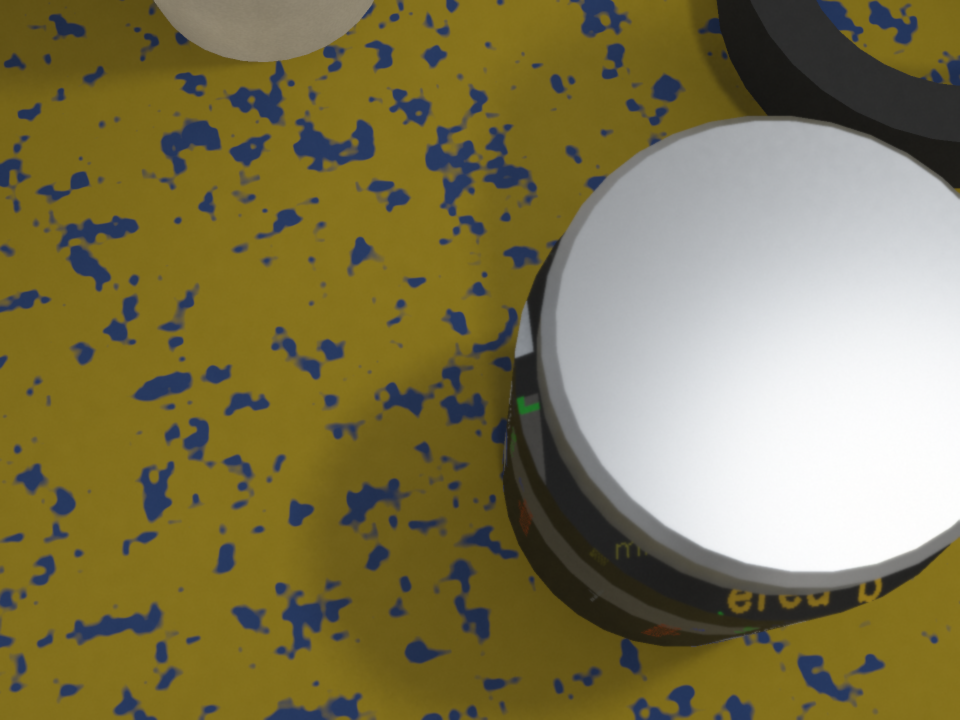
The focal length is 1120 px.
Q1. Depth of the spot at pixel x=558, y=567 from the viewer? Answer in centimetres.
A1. 21.1 cm.

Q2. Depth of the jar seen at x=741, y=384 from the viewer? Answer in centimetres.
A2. 15.4 cm.

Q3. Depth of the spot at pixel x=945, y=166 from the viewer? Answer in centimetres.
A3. 26.9 cm.

